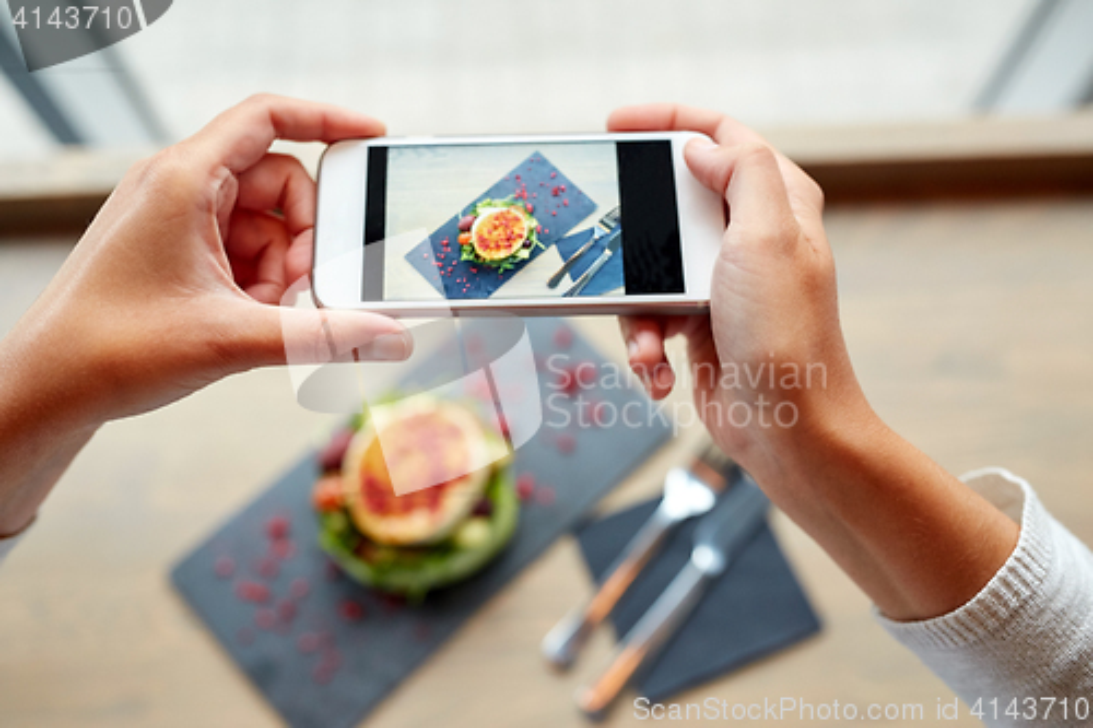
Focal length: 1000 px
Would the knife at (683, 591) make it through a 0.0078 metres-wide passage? No
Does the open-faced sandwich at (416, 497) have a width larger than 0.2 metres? No
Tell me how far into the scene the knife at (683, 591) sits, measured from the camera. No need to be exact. 0.57 metres
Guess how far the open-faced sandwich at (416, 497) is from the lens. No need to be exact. 0.56 metres
